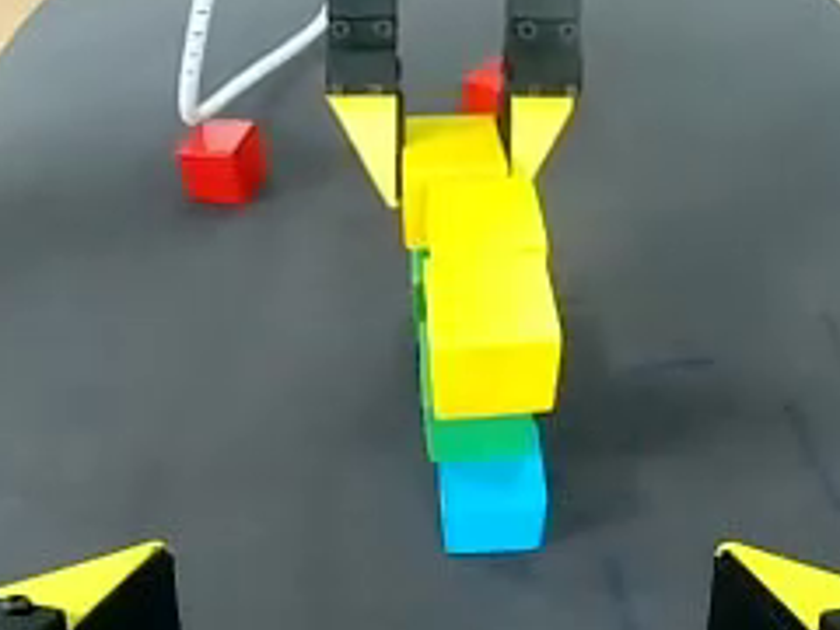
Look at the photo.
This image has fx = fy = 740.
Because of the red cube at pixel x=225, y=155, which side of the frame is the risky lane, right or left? left
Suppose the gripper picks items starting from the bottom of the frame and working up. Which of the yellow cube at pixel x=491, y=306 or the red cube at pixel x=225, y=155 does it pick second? the red cube
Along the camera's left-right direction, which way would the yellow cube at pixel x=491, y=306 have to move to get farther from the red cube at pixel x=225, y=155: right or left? right
